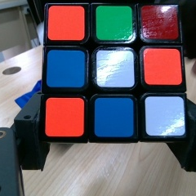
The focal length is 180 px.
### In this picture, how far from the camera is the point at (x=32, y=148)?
75 mm

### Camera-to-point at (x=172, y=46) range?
81 mm

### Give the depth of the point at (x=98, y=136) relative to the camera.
76 mm

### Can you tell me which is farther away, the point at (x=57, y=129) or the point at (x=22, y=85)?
The point at (x=22, y=85)

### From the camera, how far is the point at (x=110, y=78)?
79 mm

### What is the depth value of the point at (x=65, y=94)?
78 mm

